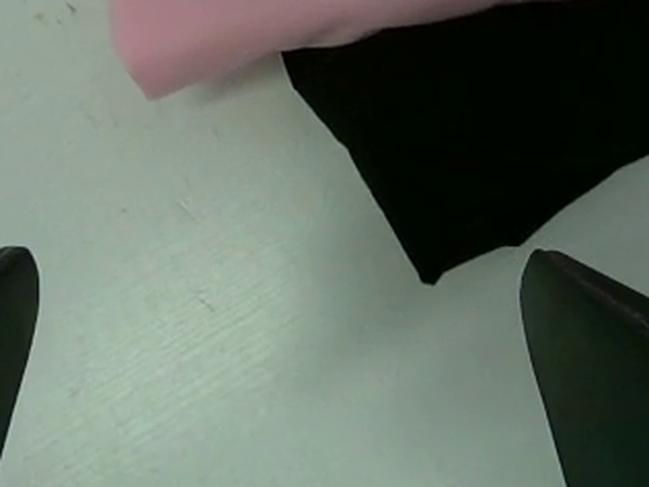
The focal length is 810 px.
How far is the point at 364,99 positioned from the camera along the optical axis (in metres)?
0.335

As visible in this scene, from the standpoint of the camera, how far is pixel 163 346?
362 millimetres

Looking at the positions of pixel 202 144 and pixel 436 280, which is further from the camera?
pixel 202 144

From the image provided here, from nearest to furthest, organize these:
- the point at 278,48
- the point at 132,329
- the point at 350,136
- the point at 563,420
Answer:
the point at 563,420 → the point at 278,48 → the point at 350,136 → the point at 132,329

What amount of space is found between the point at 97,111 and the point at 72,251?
6.5 cm

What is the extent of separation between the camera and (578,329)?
0.403ft

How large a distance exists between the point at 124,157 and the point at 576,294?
27.7cm

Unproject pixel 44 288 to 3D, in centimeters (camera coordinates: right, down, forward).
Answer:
(-12.8, 2.1, 36.7)

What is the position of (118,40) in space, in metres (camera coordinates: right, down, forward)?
(-0.079, -0.077, 0.298)

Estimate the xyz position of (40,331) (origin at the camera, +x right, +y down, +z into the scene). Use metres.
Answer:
(-0.130, 0.040, 0.368)

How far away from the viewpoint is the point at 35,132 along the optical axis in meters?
0.368

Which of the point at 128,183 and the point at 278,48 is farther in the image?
the point at 128,183

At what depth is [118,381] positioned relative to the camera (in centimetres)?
36.4

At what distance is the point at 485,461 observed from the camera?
1.147 ft

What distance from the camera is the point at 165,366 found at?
0.362m

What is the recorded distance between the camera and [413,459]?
35.2 centimetres

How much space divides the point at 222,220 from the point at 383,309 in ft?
0.262

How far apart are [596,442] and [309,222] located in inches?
9.67

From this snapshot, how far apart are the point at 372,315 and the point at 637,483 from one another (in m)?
0.250

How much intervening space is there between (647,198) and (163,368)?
0.220 m

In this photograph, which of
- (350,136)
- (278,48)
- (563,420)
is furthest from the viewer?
(350,136)

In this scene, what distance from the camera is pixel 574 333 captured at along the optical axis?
12.5 cm

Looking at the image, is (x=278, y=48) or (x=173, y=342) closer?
(x=278, y=48)
